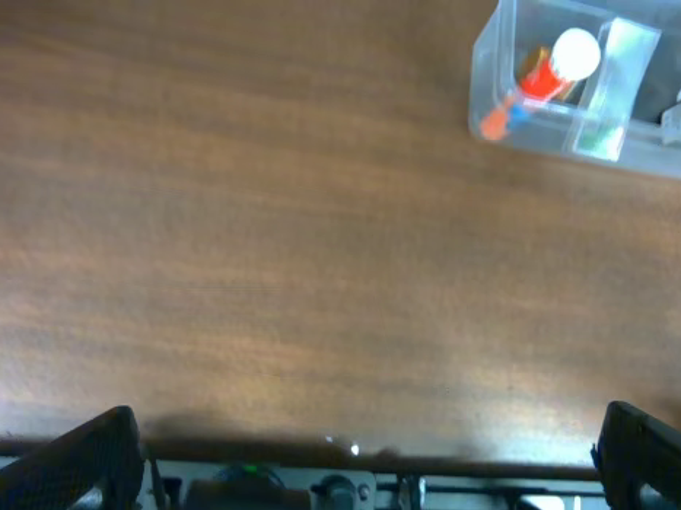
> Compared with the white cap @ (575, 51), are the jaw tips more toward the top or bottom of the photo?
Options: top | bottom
bottom
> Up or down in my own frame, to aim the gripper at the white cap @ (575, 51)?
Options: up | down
up
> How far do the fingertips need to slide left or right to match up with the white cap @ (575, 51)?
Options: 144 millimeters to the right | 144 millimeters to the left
144 millimeters to the right
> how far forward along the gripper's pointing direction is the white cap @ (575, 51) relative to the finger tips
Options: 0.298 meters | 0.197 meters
0.298 meters
